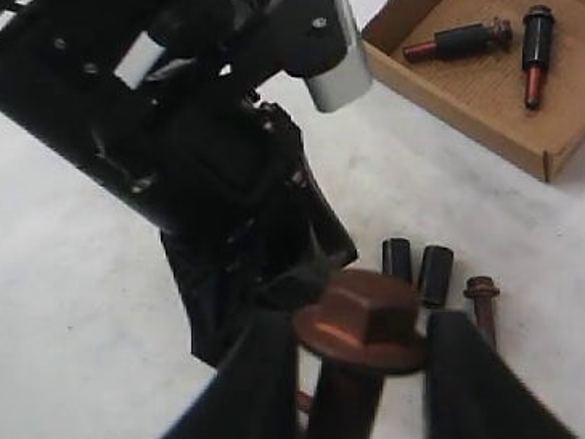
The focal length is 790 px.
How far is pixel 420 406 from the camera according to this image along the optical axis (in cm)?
44.4

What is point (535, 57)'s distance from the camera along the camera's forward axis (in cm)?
49.4

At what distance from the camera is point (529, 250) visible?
46.0 cm

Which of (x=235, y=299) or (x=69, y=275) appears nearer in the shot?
(x=235, y=299)

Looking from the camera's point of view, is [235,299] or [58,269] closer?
[235,299]

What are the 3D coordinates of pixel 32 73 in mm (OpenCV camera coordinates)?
(-87, -49, 271)

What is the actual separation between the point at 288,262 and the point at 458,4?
1.001ft

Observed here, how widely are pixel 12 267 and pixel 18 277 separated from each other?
10 mm

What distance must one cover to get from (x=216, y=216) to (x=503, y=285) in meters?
0.214

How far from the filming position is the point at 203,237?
31.7cm

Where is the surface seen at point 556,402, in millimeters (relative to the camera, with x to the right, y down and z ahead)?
(142, 98, 423)

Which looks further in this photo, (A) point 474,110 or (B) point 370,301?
(A) point 474,110

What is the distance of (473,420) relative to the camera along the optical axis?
0.284 ft

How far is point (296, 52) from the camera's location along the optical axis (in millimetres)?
277

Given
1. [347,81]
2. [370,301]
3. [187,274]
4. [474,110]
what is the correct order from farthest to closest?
[474,110] > [187,274] > [347,81] > [370,301]

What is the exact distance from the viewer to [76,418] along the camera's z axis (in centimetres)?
50.2

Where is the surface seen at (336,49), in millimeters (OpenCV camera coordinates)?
(15, -60, 275)

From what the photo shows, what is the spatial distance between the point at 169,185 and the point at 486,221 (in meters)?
0.241

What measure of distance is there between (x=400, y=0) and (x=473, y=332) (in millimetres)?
454

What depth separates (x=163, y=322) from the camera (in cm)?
51.2

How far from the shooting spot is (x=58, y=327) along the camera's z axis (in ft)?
1.745

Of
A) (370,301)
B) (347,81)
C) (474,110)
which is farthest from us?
(474,110)

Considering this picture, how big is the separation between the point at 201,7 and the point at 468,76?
0.983ft
